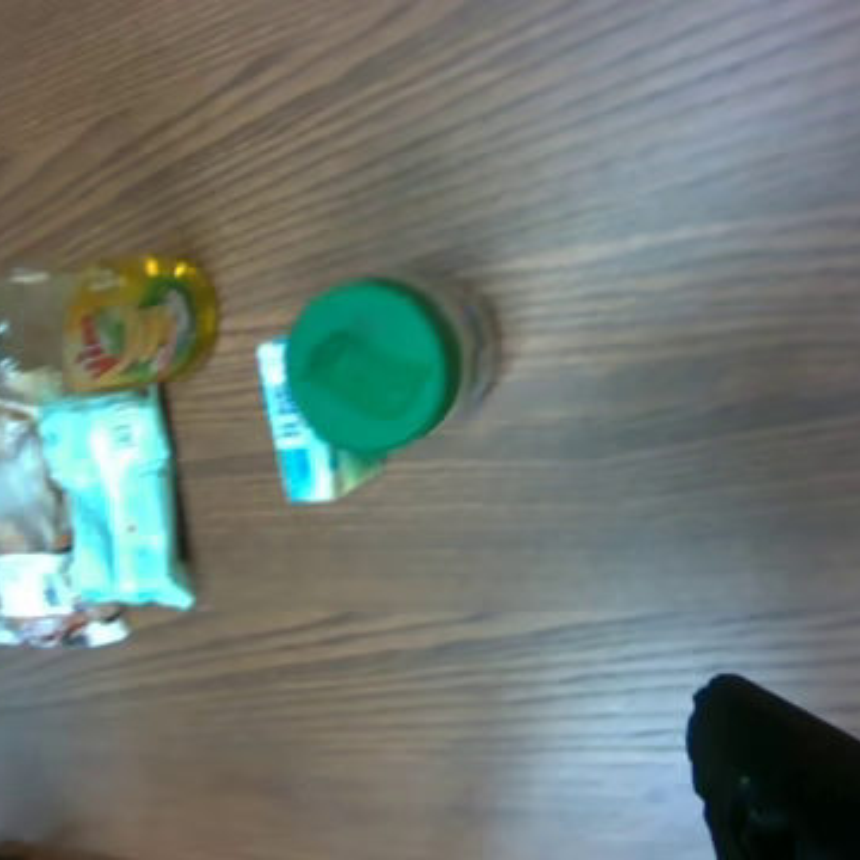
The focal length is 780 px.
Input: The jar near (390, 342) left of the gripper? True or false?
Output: False
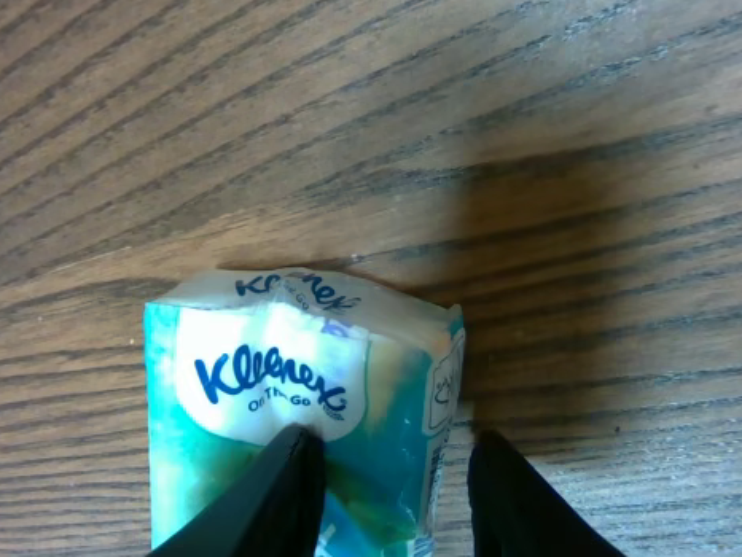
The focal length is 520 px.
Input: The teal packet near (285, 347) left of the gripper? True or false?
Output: True
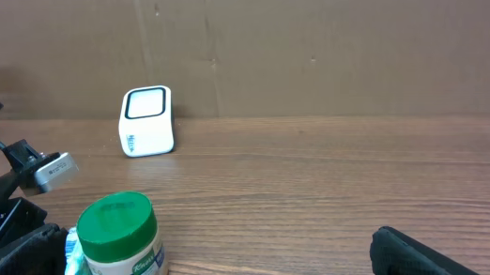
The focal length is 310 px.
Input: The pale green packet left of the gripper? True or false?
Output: True
